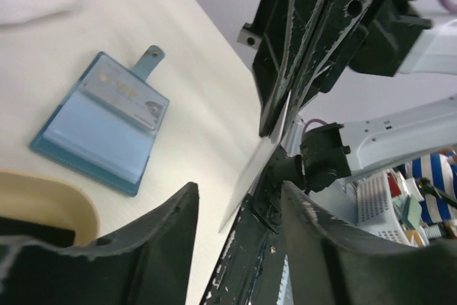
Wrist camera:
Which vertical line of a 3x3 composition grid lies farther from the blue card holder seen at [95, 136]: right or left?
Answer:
Right
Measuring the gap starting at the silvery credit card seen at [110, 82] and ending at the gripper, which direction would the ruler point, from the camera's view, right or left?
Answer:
Right
